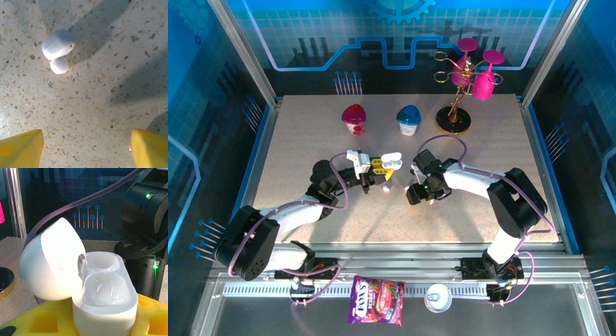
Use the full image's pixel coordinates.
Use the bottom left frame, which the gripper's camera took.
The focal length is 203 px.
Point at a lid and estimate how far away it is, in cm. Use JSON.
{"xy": [49, 260], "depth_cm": 6.0}
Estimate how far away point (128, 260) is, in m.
0.220
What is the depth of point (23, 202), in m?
0.835
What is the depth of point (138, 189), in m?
0.226
